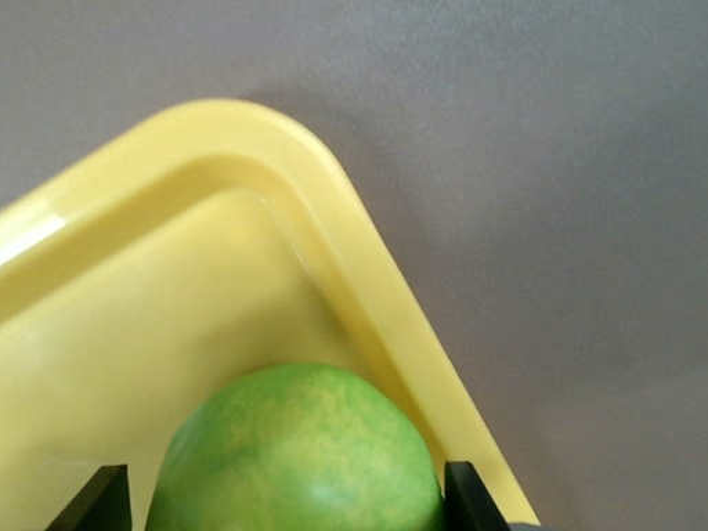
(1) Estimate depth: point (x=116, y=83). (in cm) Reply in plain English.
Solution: The distance from the camera to point (x=116, y=83) is 15.9 cm.
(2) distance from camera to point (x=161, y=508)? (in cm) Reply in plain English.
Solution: The z-distance from the camera to point (x=161, y=508) is 12.0 cm.
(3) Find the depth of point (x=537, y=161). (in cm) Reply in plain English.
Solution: The camera sees point (x=537, y=161) at a depth of 17.6 cm.
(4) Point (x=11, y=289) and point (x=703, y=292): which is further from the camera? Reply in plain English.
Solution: Of point (x=11, y=289) and point (x=703, y=292), the one with the larger depth is point (x=703, y=292).
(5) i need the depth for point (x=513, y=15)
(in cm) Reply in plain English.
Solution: Point (x=513, y=15) has a depth from the camera of 16.6 cm.
